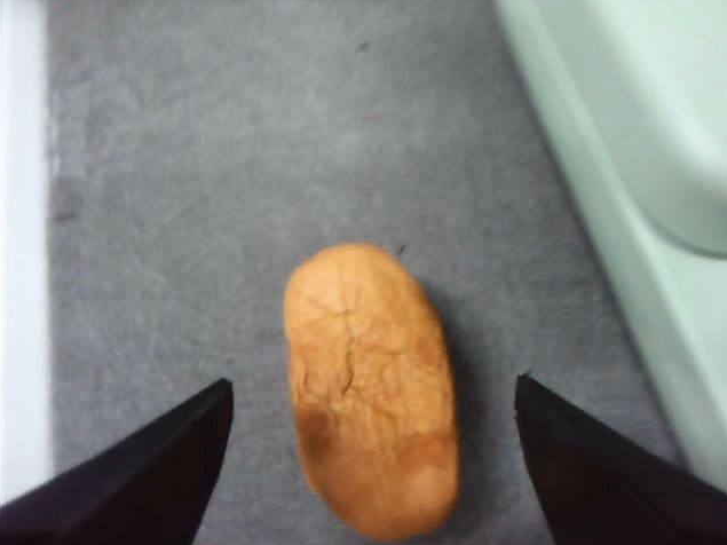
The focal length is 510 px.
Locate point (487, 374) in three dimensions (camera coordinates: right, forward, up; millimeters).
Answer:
(46, 193, -38)

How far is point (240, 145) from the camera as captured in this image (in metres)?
0.234

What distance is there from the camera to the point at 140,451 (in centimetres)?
8.8

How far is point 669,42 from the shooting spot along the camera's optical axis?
0.137 metres

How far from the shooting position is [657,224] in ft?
0.488

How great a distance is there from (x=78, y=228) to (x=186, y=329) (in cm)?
6.8

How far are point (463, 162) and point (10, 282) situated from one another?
0.196 meters

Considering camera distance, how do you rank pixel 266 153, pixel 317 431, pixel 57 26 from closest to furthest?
1. pixel 317 431
2. pixel 266 153
3. pixel 57 26

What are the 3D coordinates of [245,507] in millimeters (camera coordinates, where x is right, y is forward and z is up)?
(-41, 181, -82)

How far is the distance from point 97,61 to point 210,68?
56 mm

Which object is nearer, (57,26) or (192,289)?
(192,289)

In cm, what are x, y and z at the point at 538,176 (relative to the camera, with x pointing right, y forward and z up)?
(7.5, 22.1, 4.1)

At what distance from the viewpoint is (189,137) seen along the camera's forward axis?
0.237 meters

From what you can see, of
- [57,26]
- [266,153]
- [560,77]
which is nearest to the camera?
[560,77]

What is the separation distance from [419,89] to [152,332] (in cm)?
15.8

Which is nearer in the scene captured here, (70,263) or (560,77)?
(560,77)

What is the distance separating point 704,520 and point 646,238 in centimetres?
10.2

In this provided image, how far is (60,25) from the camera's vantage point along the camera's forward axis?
0.266m

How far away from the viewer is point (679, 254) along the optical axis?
0.147 meters

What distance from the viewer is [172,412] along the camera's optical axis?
103 millimetres

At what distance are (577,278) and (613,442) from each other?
0.414 feet

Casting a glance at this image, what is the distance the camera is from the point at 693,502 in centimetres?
7.1

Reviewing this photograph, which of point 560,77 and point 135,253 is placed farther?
point 135,253
